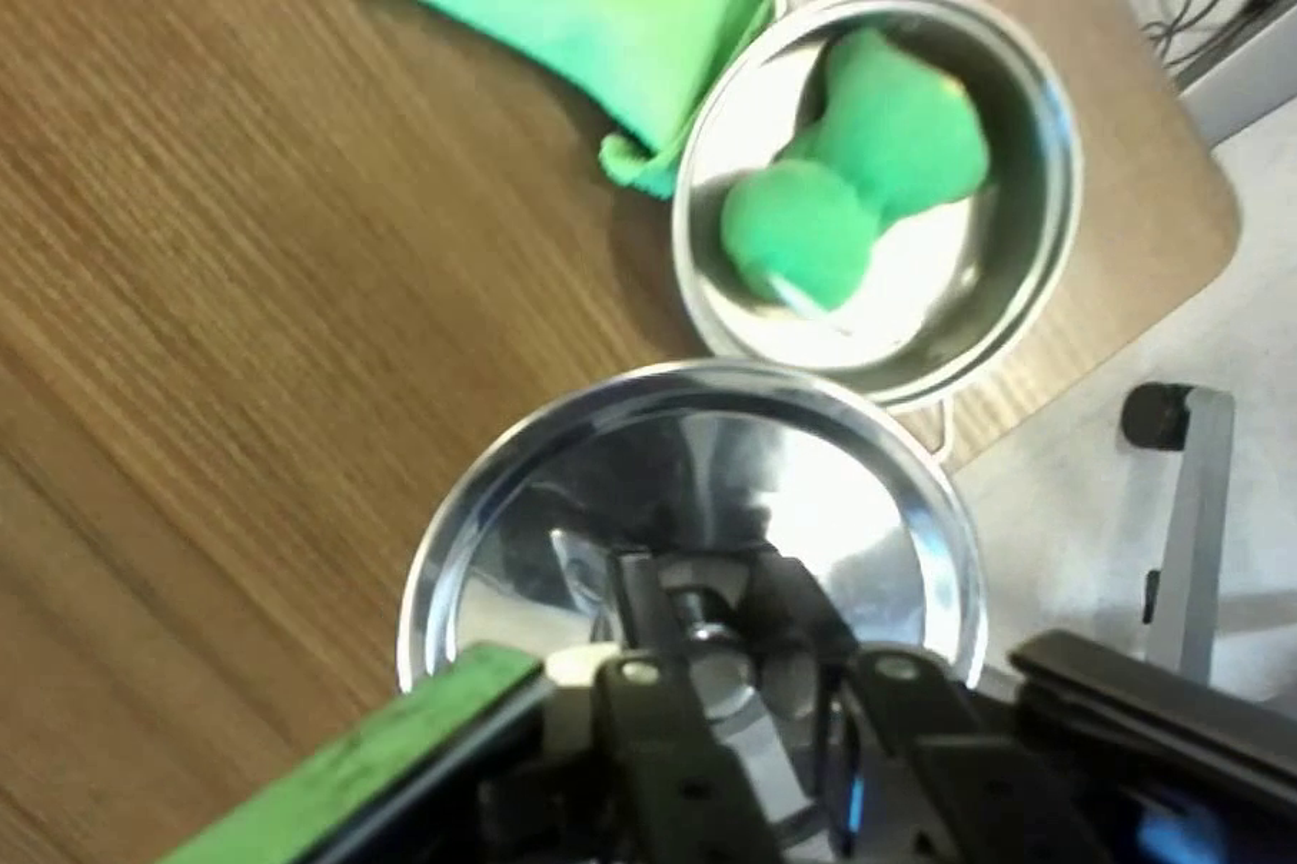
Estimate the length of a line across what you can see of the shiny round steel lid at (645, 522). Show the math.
True span ≈ 8.9 cm
Edge pixels: (430, 527), (967, 517)
Apparent span = √((967 - 430)² + (527 - 517)²) = 537 px
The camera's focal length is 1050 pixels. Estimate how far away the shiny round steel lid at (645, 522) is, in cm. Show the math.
Distance from the camera = focal length · true span / apparent span = 1050 · 8.9 / 537 = 17.4 cm
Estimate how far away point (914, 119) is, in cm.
24.6
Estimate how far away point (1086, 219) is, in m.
0.284
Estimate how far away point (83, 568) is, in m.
0.298
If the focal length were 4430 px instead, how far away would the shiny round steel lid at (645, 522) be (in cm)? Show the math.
Distance from the camera = focal length · true span / apparent span = 4430 · 8.9 / 537 = 73.4 cm
